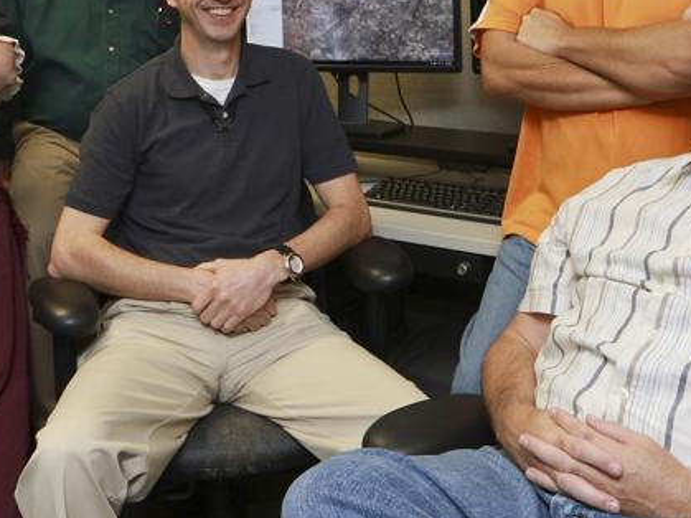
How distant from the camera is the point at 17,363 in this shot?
2078 mm

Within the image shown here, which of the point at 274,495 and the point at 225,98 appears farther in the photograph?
the point at 274,495

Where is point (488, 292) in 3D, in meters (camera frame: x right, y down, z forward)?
(0.21, 0.05, 1.90)

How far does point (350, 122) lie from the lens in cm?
268

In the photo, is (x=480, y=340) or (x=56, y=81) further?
(x=56, y=81)

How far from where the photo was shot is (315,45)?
2636 millimetres

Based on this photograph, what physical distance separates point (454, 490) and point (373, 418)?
45 cm

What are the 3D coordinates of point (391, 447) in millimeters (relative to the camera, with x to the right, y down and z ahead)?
(52, 218, 1483)

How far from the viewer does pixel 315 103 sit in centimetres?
215

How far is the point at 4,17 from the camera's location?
2.14 m

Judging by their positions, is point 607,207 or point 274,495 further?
point 274,495

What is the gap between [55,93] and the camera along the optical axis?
2.42 metres

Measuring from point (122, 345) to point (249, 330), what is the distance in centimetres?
21

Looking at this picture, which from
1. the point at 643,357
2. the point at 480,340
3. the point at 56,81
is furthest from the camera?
the point at 56,81

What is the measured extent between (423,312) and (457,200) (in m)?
0.69

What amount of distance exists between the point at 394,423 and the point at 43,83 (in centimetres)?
123

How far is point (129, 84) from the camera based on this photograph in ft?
6.76

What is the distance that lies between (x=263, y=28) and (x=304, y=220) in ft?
2.29

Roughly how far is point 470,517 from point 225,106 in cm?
92

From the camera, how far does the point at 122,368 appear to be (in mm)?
1853

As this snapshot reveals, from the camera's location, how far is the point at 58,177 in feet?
7.65

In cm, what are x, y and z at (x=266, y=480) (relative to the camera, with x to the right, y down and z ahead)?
(-17, 46, 263)

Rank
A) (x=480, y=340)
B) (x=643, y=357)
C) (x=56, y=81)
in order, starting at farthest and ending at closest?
1. (x=56, y=81)
2. (x=480, y=340)
3. (x=643, y=357)
